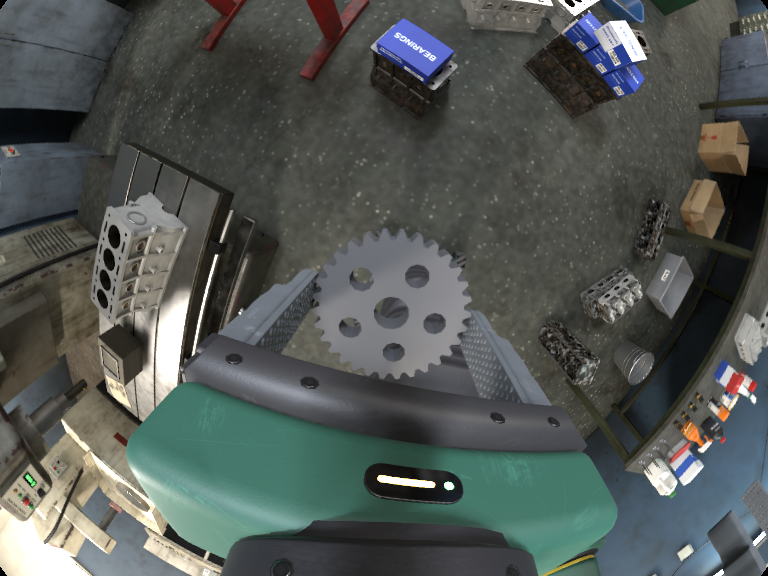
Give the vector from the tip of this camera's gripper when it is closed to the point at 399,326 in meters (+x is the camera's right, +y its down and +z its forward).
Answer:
(0.005, 0.012, -0.006)

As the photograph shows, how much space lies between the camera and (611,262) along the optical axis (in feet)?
4.73

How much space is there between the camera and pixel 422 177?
53.33 inches

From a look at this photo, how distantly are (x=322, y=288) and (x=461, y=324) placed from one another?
0.293 feet

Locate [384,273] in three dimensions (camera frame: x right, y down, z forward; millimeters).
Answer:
(0, -8, 166)

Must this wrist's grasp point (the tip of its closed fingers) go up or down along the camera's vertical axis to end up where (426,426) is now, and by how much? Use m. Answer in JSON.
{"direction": "down", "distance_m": 0.020}

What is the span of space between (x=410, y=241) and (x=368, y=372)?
92 millimetres

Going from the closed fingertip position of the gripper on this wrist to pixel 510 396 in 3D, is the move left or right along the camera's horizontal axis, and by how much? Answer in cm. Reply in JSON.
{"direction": "right", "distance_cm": 4.7}

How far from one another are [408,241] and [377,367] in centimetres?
8.6

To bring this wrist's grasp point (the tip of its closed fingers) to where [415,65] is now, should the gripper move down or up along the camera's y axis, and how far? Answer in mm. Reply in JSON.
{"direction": "up", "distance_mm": 810}

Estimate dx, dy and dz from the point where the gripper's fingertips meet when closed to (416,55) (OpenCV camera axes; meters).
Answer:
(0.113, -0.852, 0.605)

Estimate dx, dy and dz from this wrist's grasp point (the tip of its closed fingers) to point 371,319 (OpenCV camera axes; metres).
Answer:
(-0.013, 0.007, -0.009)

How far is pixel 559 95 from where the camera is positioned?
43.87 inches

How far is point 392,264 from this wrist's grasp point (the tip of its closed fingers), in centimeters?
3.3

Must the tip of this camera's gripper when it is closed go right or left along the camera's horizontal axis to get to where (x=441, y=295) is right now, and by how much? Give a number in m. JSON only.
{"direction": "right", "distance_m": 0.030}

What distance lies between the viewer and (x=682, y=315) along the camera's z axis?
150.9cm

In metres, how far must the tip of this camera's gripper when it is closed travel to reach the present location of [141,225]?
0.93

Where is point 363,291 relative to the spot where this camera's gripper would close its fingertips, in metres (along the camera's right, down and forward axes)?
(-0.017, -0.010, -0.015)

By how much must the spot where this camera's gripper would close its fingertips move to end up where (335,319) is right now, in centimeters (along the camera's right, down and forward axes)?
(-3.5, 0.7, -0.8)

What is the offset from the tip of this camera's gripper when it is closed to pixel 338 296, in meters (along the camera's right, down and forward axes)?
(-0.032, -0.007, -0.013)
